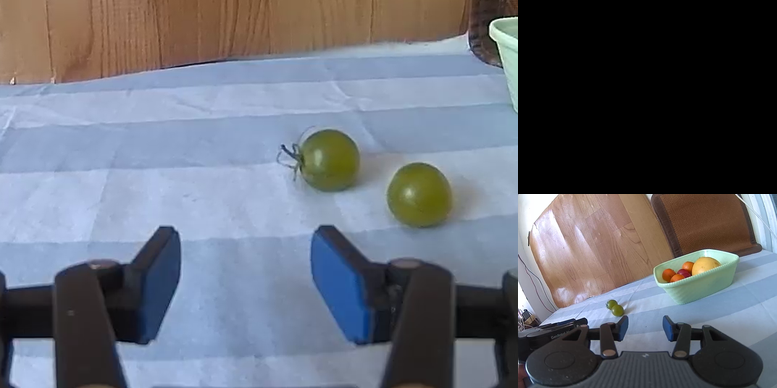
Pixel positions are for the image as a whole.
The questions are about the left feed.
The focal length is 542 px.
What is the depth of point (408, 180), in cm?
21.8
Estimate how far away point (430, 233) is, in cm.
21.7
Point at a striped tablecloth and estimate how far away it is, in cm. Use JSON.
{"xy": [24, 167], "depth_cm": 27.5}
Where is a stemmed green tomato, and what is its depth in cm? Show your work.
Position in the image: (330, 160)
Edges: (312, 131), (344, 190)
Size in the image = √((344 − 312)² + (190 − 131)²) = 67 px
Actual size ≈ 3.1 cm
Distance = focal length × actual size / size in the image = 542 × 3.1 / 67 = 25.1 cm
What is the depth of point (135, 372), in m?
0.157
